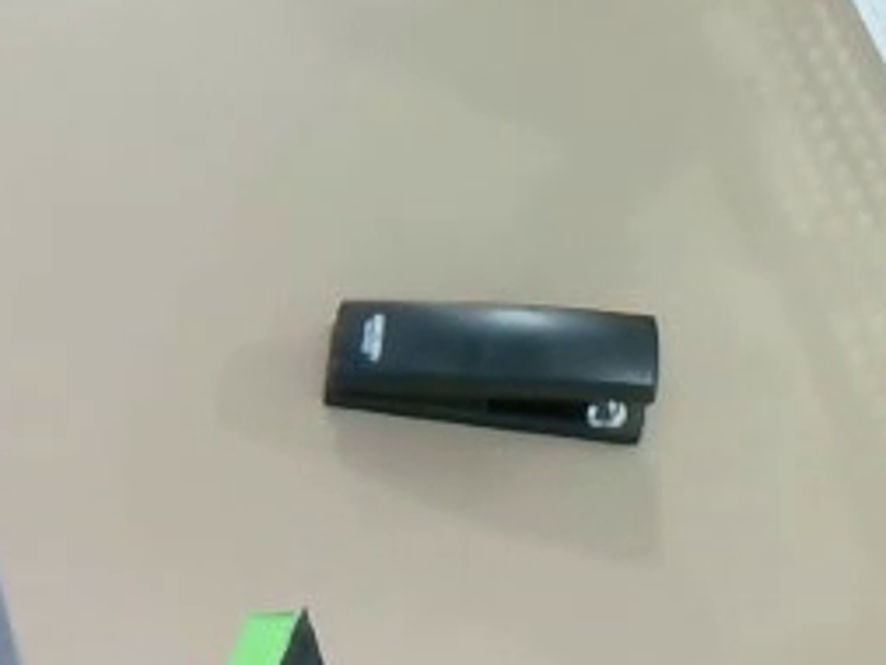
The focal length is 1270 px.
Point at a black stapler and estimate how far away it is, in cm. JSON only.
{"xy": [506, 369], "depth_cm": 42.7}
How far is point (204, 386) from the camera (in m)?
0.45
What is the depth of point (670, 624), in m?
0.46
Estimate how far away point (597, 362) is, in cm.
42.8
